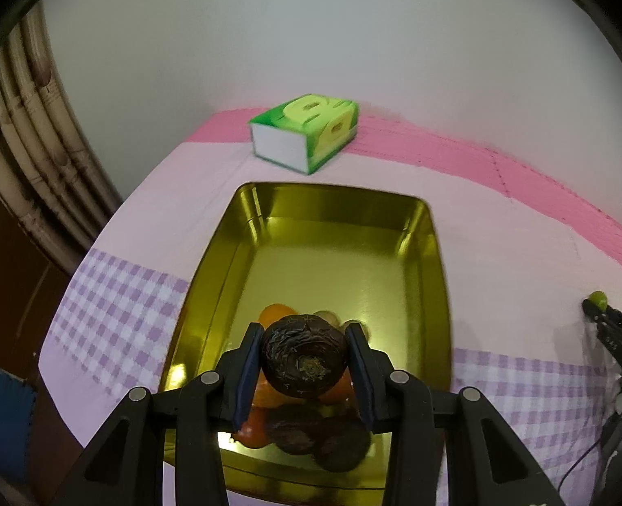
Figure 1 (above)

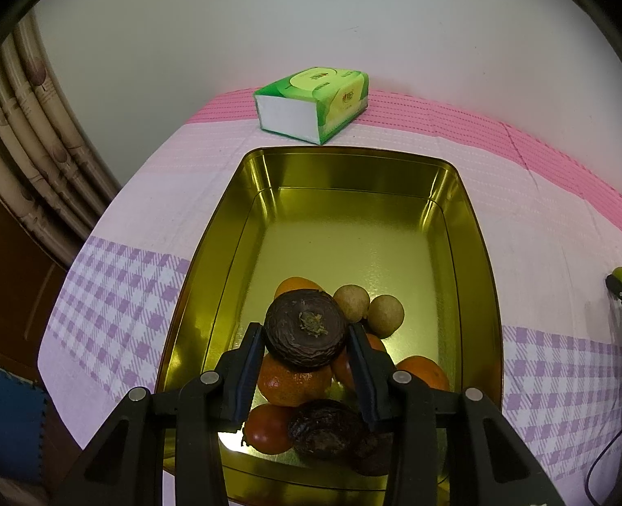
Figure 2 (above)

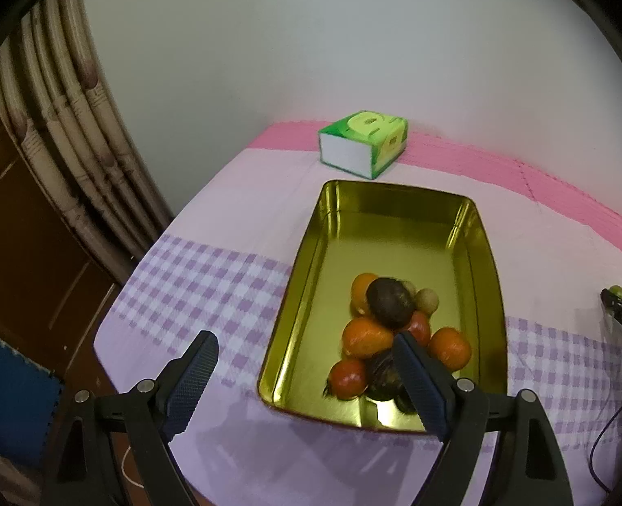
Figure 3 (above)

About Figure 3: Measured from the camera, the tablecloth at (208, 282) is twenty-six centimetres away.
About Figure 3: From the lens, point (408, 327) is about eighteen centimetres away.
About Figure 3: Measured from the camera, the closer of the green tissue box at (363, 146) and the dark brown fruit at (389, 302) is the dark brown fruit.
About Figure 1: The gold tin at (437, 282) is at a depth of seventeen centimetres.
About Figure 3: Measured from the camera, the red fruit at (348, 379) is sixteen centimetres away.
